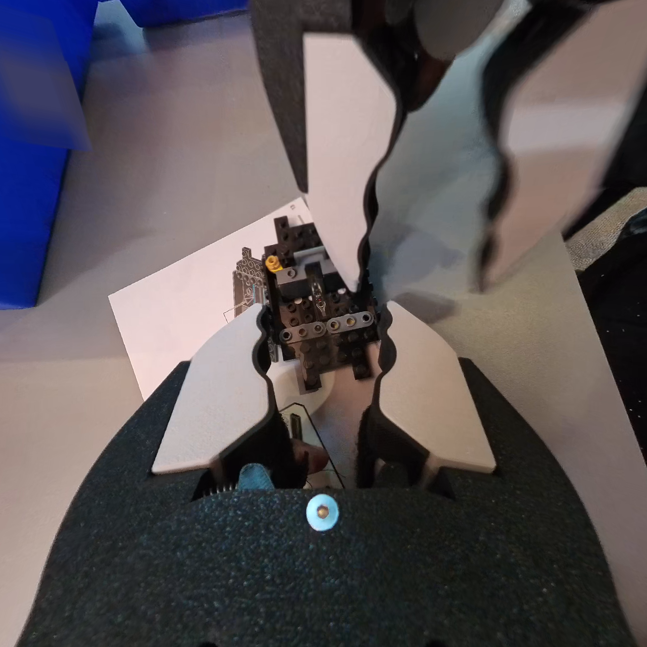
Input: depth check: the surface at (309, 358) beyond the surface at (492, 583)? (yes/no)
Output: yes
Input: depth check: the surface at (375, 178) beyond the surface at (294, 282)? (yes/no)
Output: no
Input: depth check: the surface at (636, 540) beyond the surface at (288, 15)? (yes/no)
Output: yes
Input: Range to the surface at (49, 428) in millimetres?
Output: 146 mm
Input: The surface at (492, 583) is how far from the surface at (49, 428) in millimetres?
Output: 203 mm
